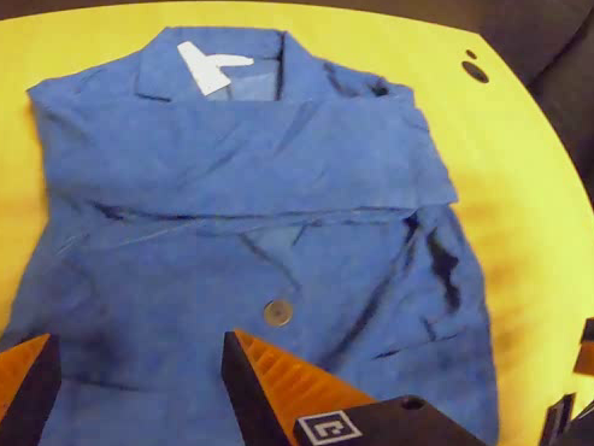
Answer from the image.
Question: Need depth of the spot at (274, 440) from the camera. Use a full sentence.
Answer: The camera sees the spot at (274, 440) at a depth of 8.2 centimetres.

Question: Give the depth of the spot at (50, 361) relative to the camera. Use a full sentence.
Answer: Judging by eye, the spot at (50, 361) is 10.9 centimetres from the camera.

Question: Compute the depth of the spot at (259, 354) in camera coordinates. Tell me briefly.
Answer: The spot at (259, 354) sits 12.4 centimetres from the camera.

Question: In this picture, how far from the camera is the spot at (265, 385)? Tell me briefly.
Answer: The depth of the spot at (265, 385) is 10.3 centimetres.

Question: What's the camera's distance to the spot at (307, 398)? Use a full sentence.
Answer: The spot at (307, 398) appears at a camera distance of 9.6 centimetres.

